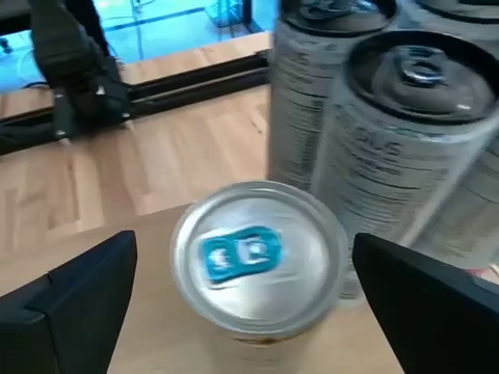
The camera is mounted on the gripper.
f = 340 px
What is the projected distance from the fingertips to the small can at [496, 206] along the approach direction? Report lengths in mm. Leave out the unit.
36
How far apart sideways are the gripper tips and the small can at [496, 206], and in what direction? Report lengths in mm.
108 right
